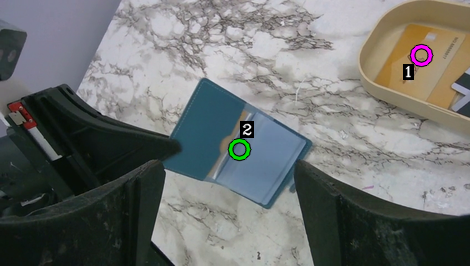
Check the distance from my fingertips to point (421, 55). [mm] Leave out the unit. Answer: 256
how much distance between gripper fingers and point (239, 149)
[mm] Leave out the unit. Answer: 108
